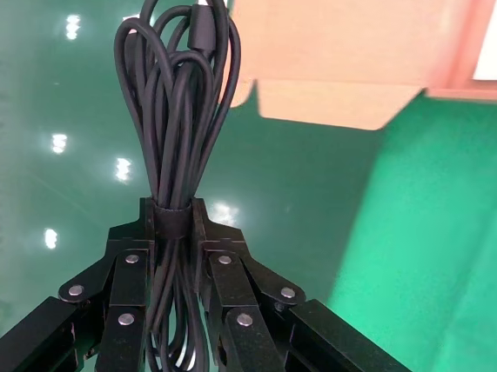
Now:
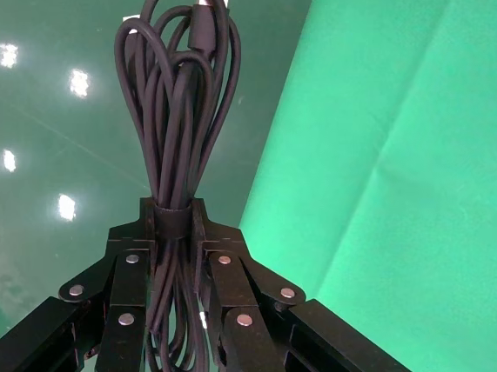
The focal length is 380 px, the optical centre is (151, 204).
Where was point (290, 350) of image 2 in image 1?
on the gripper
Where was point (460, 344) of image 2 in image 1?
out of view
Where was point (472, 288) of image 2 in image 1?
out of view
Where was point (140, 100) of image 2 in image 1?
on the gripper
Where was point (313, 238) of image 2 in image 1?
out of view
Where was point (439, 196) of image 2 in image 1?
out of view
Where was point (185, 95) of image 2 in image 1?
moved
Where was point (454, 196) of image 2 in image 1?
out of view
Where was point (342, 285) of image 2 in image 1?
out of view
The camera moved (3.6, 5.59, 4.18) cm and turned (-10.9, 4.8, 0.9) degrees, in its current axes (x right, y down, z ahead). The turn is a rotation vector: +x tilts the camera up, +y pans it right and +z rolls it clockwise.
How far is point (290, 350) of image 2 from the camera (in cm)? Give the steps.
Same point in image 1: it moves with the camera, so can't triangulate
Estimated depth ≈ 10.2 cm
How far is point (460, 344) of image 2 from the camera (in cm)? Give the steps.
Same point in image 1: out of view, so can't triangulate
Estimated depth ≈ 33.5 cm
